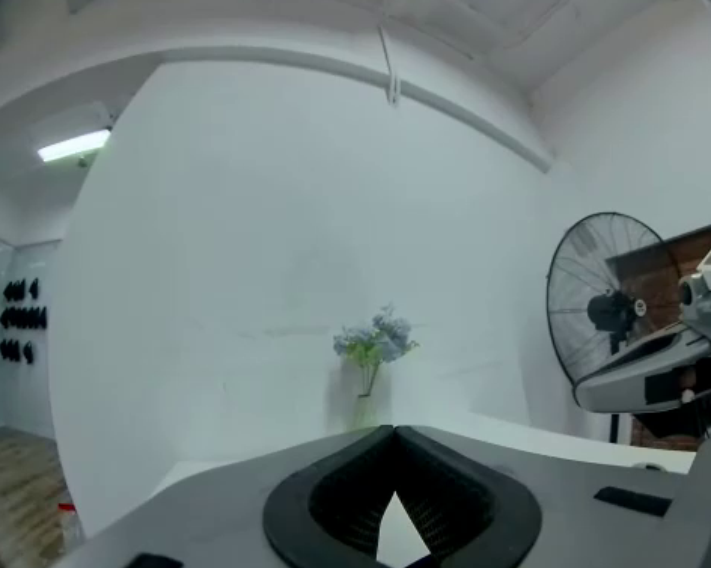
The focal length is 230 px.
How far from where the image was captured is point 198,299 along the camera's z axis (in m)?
0.483

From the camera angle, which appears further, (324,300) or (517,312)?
(517,312)

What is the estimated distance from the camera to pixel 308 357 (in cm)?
51.3

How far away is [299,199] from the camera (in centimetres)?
62.1

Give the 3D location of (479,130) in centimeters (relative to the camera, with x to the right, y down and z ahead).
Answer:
(65.0, -87.7, 104.6)

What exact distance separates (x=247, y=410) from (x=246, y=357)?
118 millimetres

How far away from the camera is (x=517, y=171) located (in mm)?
1056

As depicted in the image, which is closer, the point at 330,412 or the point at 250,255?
the point at 330,412

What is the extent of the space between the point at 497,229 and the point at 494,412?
71.9cm

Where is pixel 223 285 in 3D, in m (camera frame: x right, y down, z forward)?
(-0.308, -0.002, 0.508)

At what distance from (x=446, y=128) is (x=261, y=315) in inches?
43.89

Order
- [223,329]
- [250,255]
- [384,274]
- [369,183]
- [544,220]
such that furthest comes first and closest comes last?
[544,220] → [369,183] → [384,274] → [250,255] → [223,329]

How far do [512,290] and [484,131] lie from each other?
93.2cm

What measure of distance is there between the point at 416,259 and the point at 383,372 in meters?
0.346

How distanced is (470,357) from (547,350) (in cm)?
48.2

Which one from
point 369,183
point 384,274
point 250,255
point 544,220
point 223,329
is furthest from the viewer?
point 544,220

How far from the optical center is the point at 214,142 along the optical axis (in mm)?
599

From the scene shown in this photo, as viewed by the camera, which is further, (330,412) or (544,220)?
(544,220)

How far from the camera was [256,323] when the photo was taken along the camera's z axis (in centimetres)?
50.5

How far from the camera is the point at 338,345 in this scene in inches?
17.00

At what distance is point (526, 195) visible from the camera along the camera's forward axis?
1.013 metres

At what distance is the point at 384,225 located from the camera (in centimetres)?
67.5

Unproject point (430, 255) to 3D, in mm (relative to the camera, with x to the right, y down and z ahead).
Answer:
(232, -94, 693)
